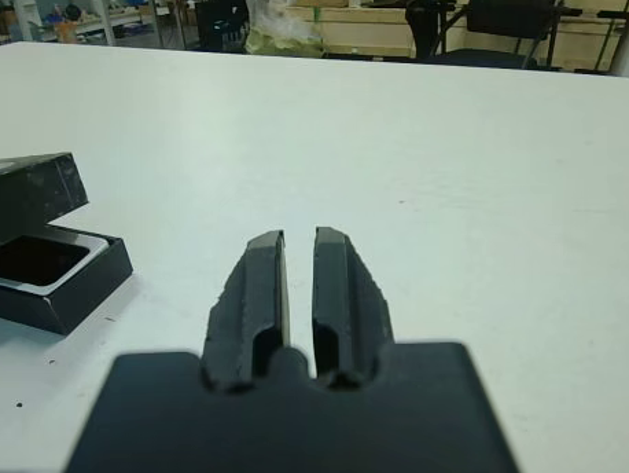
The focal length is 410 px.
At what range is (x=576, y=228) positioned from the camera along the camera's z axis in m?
0.245

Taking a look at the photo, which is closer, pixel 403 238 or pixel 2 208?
pixel 2 208

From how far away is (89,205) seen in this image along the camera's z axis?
0.900ft

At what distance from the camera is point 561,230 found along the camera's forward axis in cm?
24.4

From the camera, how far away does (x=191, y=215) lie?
262 millimetres

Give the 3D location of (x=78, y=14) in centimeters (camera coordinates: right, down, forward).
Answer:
(-261.1, -245.8, 452.3)

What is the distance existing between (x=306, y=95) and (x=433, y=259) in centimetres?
32.1

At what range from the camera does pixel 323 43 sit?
264.2cm

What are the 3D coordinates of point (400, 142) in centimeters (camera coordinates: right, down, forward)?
(7.4, -8.1, 35.9)

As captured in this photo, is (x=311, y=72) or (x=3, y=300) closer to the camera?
(x=3, y=300)

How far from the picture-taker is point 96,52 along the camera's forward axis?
28.16 inches

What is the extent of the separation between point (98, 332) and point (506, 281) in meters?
0.196

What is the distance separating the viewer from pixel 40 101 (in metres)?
0.480

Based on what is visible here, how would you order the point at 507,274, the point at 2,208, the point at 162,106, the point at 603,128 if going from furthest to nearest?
the point at 162,106
the point at 603,128
the point at 507,274
the point at 2,208

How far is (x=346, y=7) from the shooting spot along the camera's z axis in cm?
265.9

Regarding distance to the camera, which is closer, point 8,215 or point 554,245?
point 8,215

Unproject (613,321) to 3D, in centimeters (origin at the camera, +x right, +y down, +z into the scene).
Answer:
(13.3, 3.8, 18.4)

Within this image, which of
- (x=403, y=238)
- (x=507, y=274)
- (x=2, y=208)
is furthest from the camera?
(x=403, y=238)

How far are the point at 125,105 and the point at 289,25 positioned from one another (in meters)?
2.330

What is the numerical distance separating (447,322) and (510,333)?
26 millimetres

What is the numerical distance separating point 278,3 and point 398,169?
2612mm

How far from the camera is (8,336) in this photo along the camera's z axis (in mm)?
175

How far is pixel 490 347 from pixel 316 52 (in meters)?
2.661
